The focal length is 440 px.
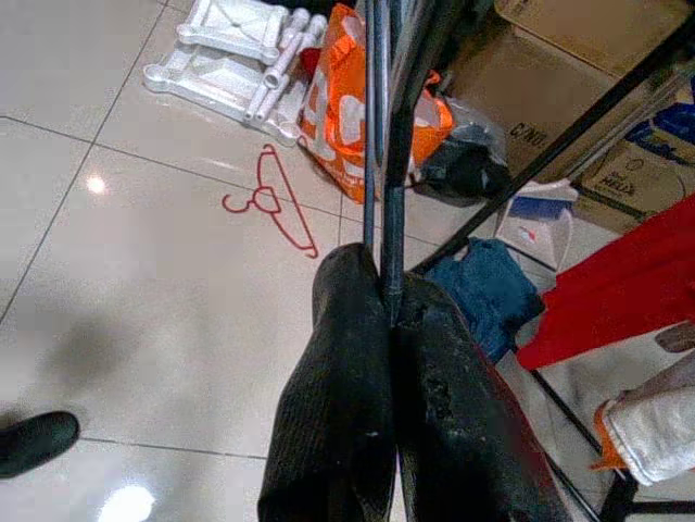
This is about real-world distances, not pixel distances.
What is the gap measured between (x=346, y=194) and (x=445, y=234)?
0.961ft

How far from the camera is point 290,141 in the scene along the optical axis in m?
1.119

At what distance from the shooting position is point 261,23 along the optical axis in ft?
4.038

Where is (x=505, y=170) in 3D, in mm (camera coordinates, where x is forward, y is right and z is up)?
(1269, 466, 249)

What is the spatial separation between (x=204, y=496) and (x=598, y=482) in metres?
0.852

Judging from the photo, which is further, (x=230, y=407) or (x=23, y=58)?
(x=23, y=58)

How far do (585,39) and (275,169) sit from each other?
32.34 inches

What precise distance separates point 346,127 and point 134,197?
477 mm

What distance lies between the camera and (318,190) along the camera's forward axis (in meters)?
1.089

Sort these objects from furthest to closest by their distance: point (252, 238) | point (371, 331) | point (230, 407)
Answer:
point (252, 238), point (230, 407), point (371, 331)

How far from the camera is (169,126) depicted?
1035 mm

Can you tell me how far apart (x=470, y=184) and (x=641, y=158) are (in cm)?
51.3

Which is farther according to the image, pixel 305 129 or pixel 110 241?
pixel 305 129

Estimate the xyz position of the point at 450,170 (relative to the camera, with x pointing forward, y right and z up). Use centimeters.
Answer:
(114.9, 27.5, 22.5)

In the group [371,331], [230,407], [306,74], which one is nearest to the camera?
[371,331]

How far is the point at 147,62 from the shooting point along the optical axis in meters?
1.112

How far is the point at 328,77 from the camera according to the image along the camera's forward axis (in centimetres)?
97.2

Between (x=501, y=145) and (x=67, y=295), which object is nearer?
(x=67, y=295)

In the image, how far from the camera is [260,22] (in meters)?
1.230

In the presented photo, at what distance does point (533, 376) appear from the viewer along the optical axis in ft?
3.496

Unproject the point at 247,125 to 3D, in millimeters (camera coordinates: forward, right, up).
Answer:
(1114, -250, 332)

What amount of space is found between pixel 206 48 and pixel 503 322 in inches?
40.96

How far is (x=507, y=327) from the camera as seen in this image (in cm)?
107.2
